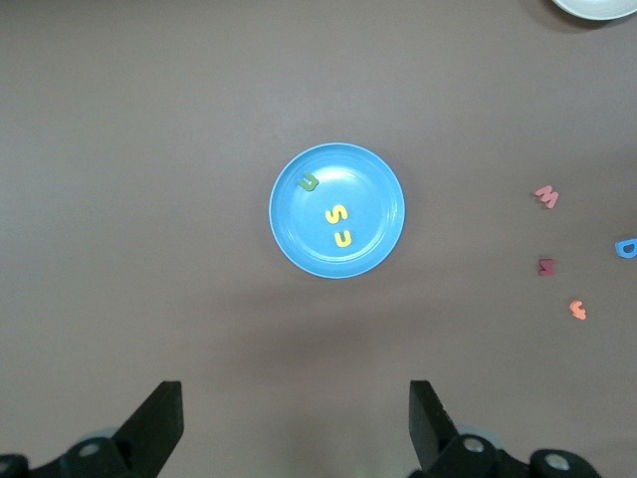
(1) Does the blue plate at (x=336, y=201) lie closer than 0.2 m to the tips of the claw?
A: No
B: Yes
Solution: A
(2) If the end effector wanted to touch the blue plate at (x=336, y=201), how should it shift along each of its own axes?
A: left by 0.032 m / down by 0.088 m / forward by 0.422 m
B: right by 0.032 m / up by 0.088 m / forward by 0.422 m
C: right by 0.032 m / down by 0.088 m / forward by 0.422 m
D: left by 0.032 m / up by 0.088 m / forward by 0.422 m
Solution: B
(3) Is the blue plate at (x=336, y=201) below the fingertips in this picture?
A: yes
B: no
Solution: B
